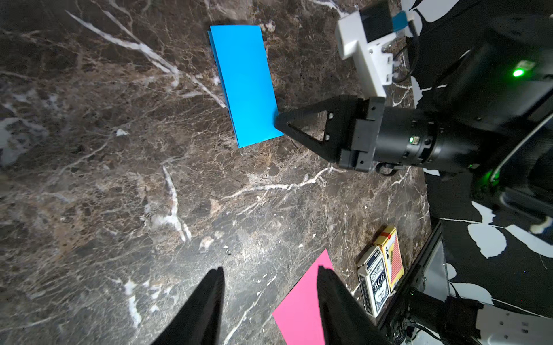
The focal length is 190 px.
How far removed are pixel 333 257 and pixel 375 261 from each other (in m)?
0.103

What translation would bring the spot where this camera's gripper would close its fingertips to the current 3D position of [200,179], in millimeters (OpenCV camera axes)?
(-72, -39, 99)

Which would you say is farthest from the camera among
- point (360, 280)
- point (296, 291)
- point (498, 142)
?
point (360, 280)

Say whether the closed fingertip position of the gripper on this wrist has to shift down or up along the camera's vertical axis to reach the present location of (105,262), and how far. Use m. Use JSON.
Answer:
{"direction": "down", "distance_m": 0.020}

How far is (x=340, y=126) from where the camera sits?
18.9 cm

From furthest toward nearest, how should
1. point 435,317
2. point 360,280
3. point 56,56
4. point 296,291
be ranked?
point 435,317 → point 360,280 → point 296,291 → point 56,56

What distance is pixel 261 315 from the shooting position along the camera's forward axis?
234 mm

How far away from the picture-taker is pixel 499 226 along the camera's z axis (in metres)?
0.538

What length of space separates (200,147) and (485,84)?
0.761ft

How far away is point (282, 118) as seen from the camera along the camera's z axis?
21.9cm

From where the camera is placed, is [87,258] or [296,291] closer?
[87,258]

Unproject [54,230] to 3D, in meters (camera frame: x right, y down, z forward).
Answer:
(-0.153, 0.042, 0.136)

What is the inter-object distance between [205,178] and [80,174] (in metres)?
0.092

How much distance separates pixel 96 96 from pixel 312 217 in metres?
0.269

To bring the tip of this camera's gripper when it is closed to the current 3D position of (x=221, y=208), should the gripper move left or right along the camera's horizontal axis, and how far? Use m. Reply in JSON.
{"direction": "left", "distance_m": 0.053}

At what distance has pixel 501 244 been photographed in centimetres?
54.6

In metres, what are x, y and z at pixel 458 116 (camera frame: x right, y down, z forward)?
(0.153, -0.039, 0.158)

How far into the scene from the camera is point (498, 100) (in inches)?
5.39

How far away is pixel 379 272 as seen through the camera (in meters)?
0.363

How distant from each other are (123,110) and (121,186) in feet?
0.192

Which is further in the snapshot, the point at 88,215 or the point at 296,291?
the point at 296,291

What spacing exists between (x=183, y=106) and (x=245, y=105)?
63mm

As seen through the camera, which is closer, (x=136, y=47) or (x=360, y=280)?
(x=136, y=47)

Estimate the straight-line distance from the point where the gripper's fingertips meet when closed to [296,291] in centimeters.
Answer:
20.7

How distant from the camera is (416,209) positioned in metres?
0.525

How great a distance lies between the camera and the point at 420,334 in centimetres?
51.1

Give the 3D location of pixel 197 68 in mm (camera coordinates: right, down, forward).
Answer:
(-74, -93, 194)
